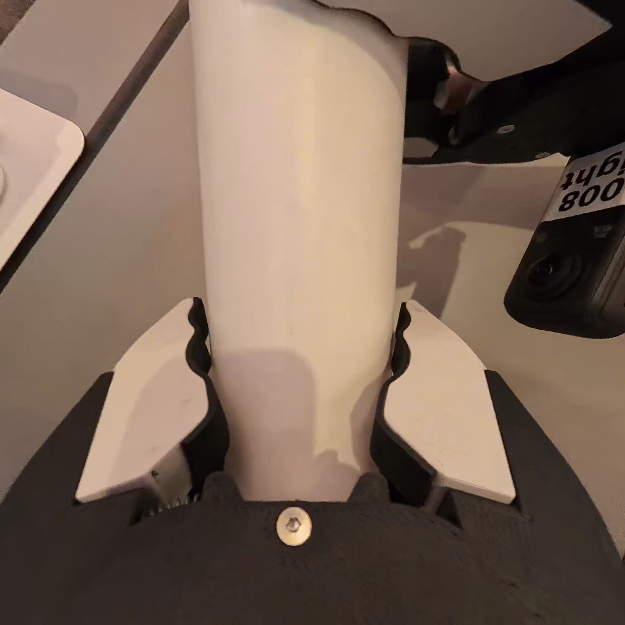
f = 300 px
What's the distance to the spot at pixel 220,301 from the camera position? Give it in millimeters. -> Its depth is about 94 millimeters.
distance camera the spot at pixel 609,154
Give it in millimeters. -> Roughly 129 millimeters from the viewpoint.
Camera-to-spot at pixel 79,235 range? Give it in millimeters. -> It's 287 millimeters away.
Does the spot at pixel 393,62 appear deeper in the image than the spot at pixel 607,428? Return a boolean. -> false
